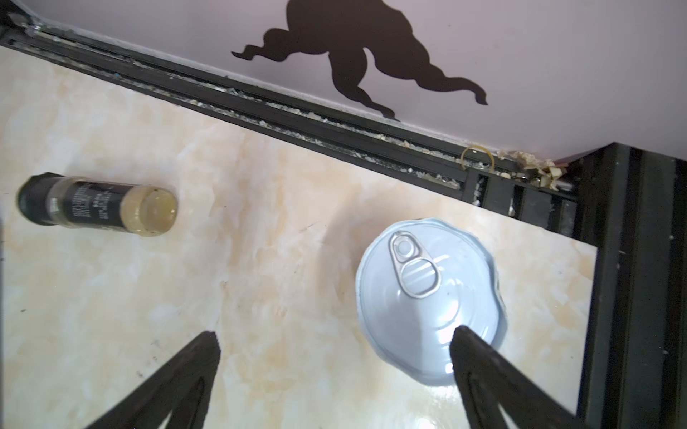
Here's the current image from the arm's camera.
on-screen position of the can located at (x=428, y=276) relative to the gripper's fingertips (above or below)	above
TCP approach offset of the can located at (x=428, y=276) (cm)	3.4
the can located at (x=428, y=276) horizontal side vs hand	right
